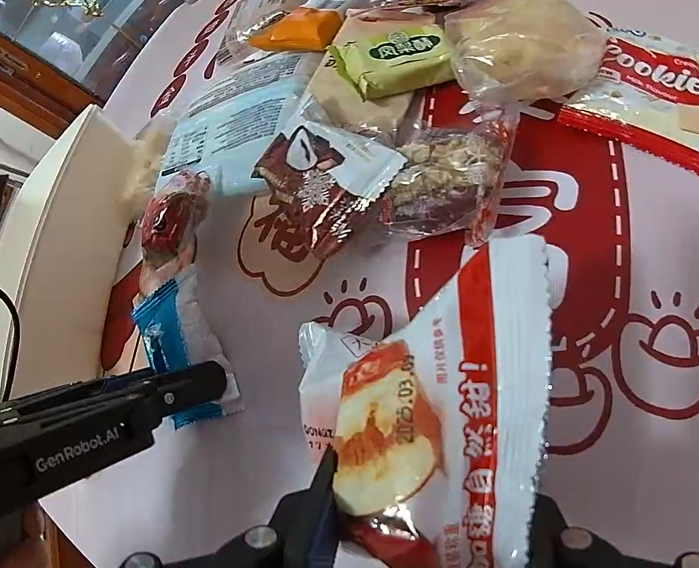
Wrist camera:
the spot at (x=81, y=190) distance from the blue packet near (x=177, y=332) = 195 mm
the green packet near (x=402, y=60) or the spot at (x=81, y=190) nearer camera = the green packet near (x=402, y=60)
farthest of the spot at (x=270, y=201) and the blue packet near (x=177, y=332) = the spot at (x=270, y=201)
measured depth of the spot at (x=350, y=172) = 167 mm
